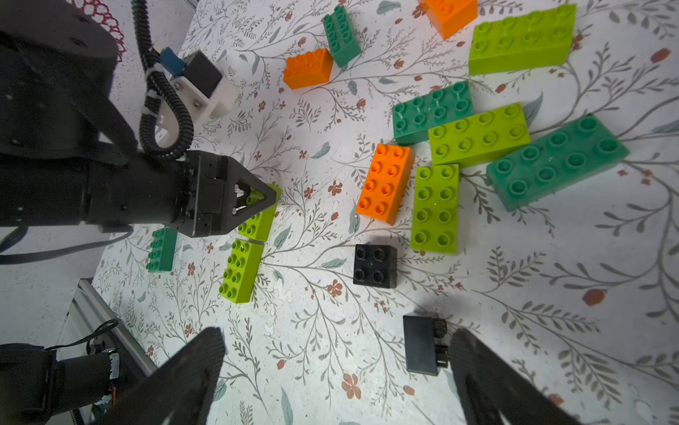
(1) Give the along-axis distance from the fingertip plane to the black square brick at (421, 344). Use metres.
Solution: 0.038 m along the approach axis.
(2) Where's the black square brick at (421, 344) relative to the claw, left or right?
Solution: Easy: right.
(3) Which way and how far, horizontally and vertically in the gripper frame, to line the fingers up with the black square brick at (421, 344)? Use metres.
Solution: Move 0.054 m right and 0.053 m down.
